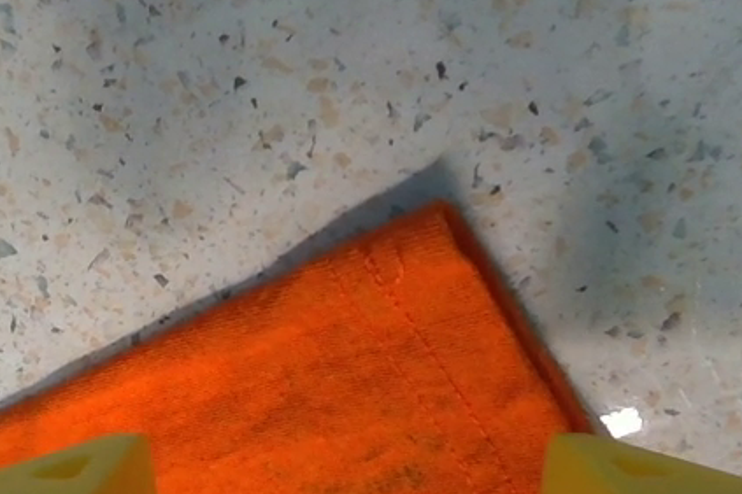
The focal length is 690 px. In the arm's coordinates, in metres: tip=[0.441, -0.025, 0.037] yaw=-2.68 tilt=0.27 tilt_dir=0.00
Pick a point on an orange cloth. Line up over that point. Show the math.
Orange cloth: at (351, 423)
Going straight down, the gripper lands at: (378, 376)
Gap right in the picture ≈ -0.004 m
Gap up in the picture ≈ -0.010 m
Picture right, in the arm's axes = (cos(yaw), sin(yaw)) = (cos(-2.68), sin(-2.68)) = (-0.895, -0.445)
Picture up, in the arm's axes = (-sin(yaw), cos(yaw)) = (0.445, -0.895)
Move = gap right × picture right + gap up × picture up = -0.004 × (-0.895, -0.445) + (-0.010) × (0.445, -0.895) = (-0.001, 0.011) m
Target = tip + move = (0.441, -0.025) + (-0.001, 0.011) = (0.440, -0.014) m
Length of the move = √((-0.001)² + 0.011²) = 0.011 m
Lined up before the move (within 0.02 m)? 0.011 < 0.02, so yes
